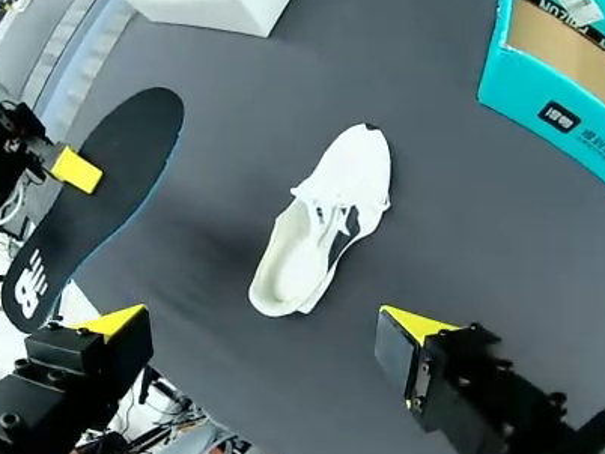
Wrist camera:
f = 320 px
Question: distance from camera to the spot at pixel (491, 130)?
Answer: The estimated depth of the spot at pixel (491, 130) from the camera is 40.9 centimetres.

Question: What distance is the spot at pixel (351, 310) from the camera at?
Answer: Along the camera's viewing axis, the spot at pixel (351, 310) is 44.9 centimetres out.

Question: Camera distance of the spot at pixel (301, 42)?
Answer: In this image, the depth of the spot at pixel (301, 42) is roughly 49.9 centimetres.

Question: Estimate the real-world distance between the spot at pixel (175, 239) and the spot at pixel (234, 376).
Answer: The distance from the spot at pixel (175, 239) to the spot at pixel (234, 376) is 26.5 centimetres.

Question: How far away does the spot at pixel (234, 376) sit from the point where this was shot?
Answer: The spot at pixel (234, 376) is at a depth of 48.7 centimetres.

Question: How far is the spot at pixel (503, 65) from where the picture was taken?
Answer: The camera depth at the spot at pixel (503, 65) is 30.0 centimetres.

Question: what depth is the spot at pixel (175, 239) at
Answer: Measured from the camera, the spot at pixel (175, 239) is 53.6 centimetres away.

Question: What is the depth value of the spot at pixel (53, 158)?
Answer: The z-distance from the camera to the spot at pixel (53, 158) is 19.3 centimetres.

